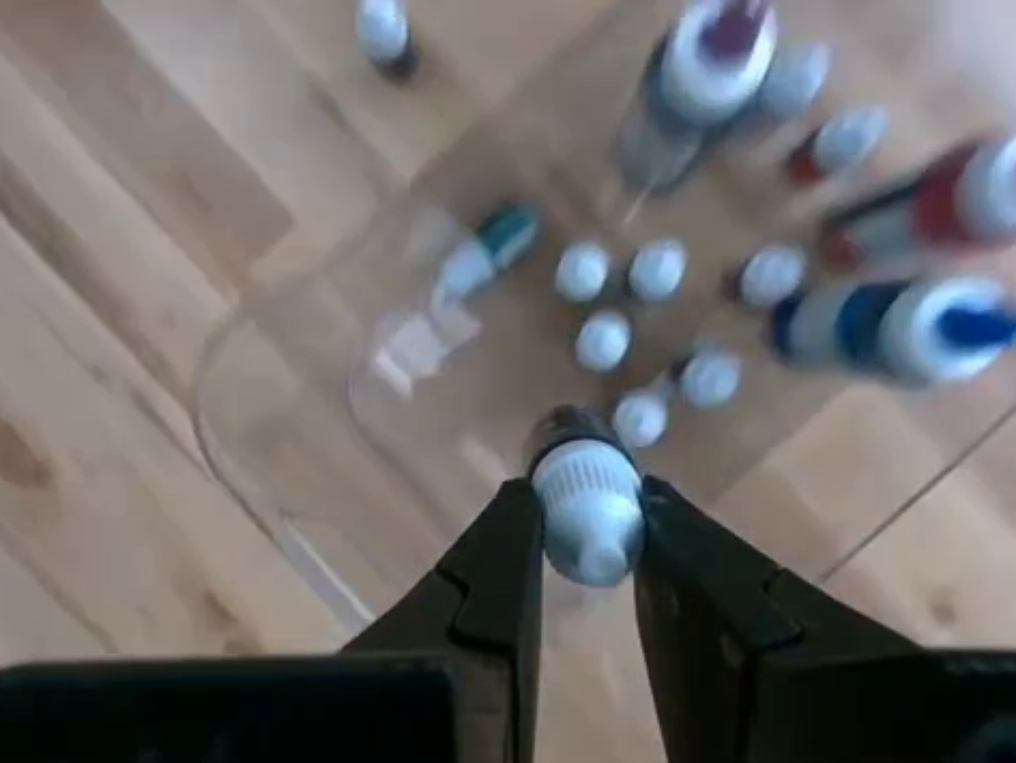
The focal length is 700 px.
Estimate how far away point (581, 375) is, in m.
0.29
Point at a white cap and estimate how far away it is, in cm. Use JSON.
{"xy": [587, 482], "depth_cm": 10.0}
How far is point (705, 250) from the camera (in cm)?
28.9
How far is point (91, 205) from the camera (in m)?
0.28
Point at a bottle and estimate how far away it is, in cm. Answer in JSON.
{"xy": [1008, 185], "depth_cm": 19.0}
